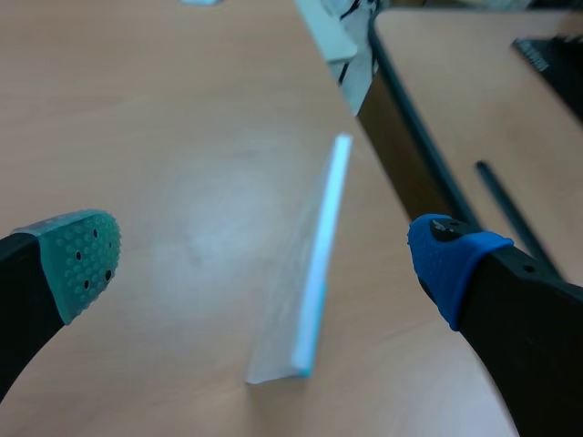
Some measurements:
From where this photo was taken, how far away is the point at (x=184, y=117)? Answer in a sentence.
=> In this image, the depth of the point at (x=184, y=117) is roughly 354 millimetres.
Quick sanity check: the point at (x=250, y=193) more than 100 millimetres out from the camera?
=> yes
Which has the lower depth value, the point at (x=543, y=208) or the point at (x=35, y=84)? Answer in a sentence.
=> Comparing how far the point at (x=543, y=208) and the point at (x=35, y=84) are from the camera, the nearer is the point at (x=35, y=84).
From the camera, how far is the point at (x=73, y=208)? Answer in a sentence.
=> The z-distance from the camera to the point at (x=73, y=208) is 281 millimetres.
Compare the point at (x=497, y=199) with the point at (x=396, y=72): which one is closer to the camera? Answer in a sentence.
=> Of the point at (x=497, y=199) and the point at (x=396, y=72), the lower depth value goes to the point at (x=497, y=199).
